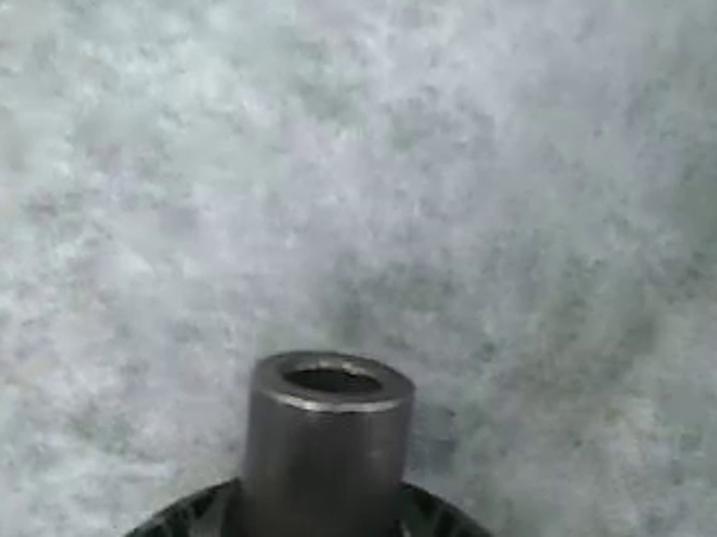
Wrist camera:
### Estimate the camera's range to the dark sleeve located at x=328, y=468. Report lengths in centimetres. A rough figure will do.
Approximately 11 centimetres.

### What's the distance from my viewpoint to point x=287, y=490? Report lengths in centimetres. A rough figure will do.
Roughly 11 centimetres from the viewpoint.

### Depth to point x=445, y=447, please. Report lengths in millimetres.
It's roughly 125 millimetres from the lens.

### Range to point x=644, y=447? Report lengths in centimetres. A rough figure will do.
12 centimetres.

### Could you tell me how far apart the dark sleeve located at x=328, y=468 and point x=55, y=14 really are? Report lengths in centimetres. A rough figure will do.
Approximately 6 centimetres.

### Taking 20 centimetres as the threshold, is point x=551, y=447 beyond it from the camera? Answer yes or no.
no

